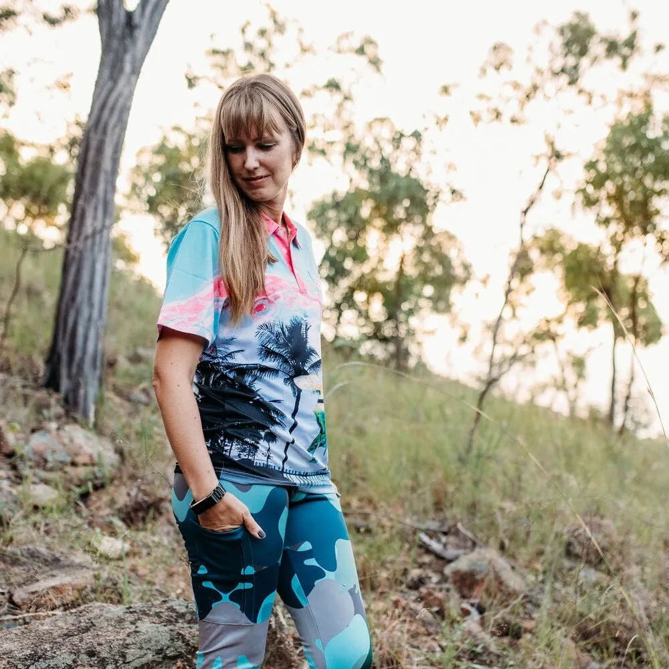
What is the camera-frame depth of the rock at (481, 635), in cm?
305.3
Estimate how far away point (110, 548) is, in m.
3.312
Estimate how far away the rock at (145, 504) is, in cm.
403.5
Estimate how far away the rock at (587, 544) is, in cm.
408.2
